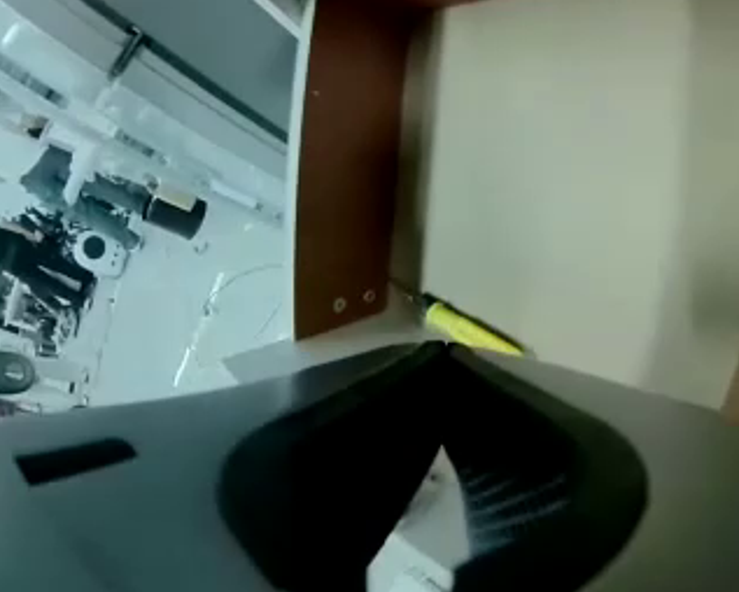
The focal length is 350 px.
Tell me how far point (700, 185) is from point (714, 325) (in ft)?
0.263

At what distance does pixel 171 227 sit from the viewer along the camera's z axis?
1716 mm

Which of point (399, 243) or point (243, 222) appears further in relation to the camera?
point (243, 222)

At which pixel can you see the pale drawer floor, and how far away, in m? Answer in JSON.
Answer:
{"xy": [628, 148], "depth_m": 0.150}

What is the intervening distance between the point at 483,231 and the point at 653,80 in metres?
0.150

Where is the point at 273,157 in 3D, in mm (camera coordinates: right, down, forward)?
(-123, -164, 413)

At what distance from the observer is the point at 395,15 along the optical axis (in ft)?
0.719

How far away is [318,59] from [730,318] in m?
0.301

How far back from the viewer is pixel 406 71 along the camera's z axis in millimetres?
249

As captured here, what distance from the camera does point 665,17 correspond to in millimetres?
106

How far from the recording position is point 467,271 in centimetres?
26.0

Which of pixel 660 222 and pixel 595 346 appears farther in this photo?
pixel 595 346

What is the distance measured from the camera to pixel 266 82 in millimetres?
373

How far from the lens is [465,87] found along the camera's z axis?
21.5cm

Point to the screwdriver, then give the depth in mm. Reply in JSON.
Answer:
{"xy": [474, 329], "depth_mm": 261}

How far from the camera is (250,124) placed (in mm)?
380

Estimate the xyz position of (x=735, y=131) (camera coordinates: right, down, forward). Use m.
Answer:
(0.184, -0.069, 0.105)

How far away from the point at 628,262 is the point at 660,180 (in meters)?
0.052

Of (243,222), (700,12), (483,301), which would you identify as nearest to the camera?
(700,12)
